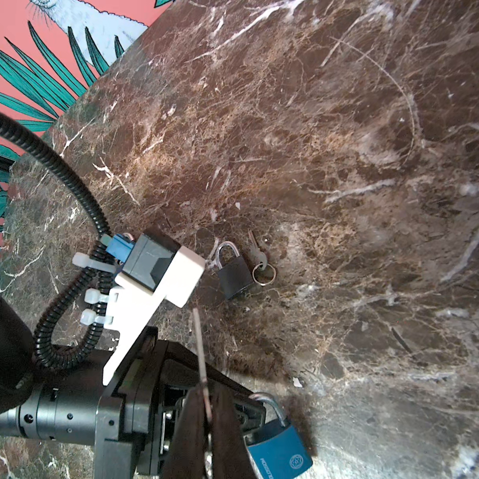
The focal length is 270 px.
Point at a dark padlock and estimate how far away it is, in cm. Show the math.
Position in the image: (236, 278)
Edge pixels: (217, 274), (245, 262)
Size in the image = √((245 - 217)² + (274 - 262)²) = 30 px
Real size ≈ 2.9 cm
Distance = focal length × real size / size in the image = 270 × 2.9 / 30 = 26.1 cm
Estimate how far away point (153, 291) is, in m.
0.168
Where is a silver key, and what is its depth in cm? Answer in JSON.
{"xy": [257, 255], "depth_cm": 25.1}
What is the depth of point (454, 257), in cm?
16.7
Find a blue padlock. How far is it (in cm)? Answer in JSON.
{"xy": [281, 456], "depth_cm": 18.6}
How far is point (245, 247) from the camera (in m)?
0.260
